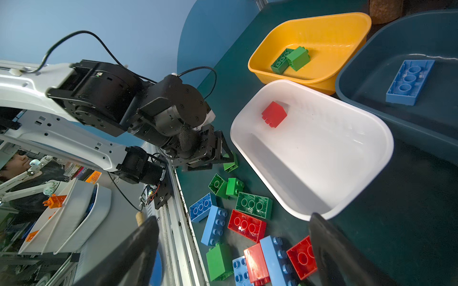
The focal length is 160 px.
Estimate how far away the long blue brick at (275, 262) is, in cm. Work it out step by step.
Real span ≈ 3.1 cm
Edges: (266, 265), (287, 259)
Apparent span = √((287 - 266)² + (265 - 259)²) = 22 px
Depth = focal length · real span / apparent span = 160 · 3.1 / 22 = 22.5 cm
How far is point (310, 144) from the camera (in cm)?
29.9
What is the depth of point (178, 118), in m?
0.21
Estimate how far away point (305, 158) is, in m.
0.29
